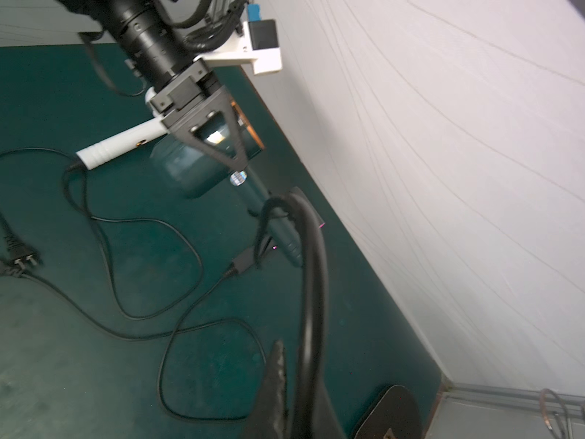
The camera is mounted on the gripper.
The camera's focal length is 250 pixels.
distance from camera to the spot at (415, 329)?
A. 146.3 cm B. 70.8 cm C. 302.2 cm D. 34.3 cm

B

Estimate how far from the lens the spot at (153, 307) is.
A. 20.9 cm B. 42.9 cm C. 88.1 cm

B

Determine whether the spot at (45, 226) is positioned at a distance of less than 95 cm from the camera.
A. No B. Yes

B

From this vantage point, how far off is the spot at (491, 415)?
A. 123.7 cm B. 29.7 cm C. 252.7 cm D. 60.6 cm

D

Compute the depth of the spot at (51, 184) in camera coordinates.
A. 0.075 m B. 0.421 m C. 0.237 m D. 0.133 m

B

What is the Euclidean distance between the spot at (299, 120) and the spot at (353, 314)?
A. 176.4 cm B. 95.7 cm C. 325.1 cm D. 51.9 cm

D

